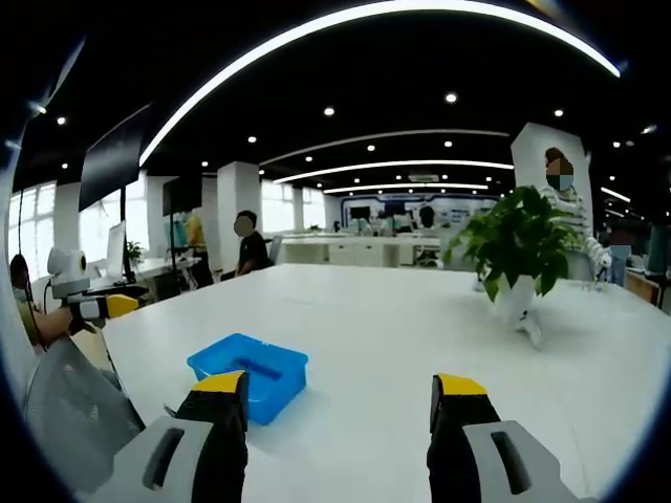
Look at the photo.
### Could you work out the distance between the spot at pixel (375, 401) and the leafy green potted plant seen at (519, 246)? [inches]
about 16 inches

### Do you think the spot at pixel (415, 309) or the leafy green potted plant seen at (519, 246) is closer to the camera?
the leafy green potted plant seen at (519, 246)

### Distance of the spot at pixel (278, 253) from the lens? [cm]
about 234 centimeters

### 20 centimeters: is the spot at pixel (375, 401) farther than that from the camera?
yes

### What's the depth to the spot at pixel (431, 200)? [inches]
about 181 inches

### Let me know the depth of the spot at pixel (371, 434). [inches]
about 8 inches

